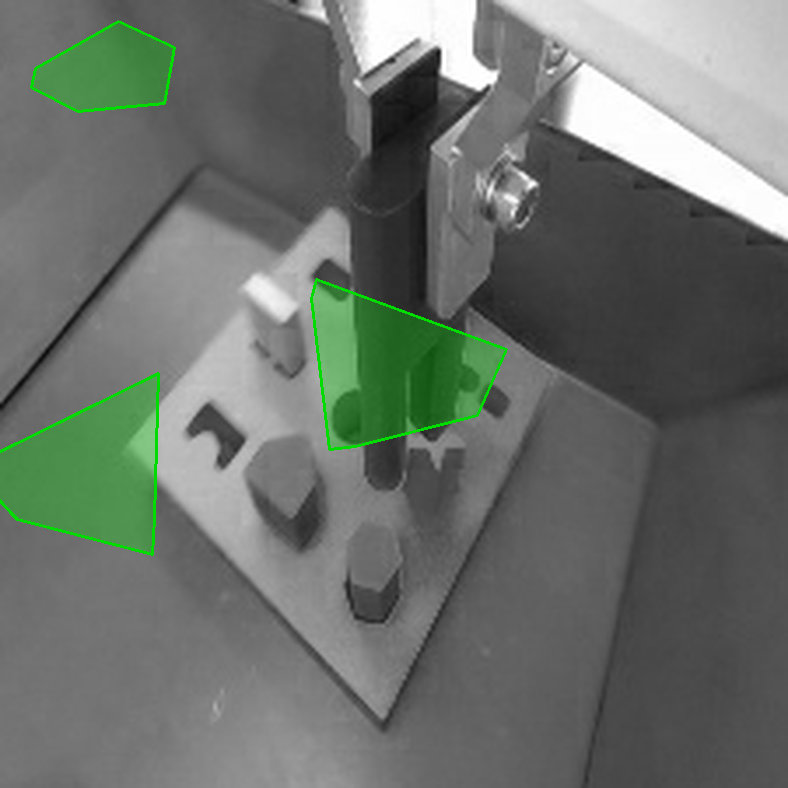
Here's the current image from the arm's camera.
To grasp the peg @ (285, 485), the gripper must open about 4.0 cm.
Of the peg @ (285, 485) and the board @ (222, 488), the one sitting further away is the board.
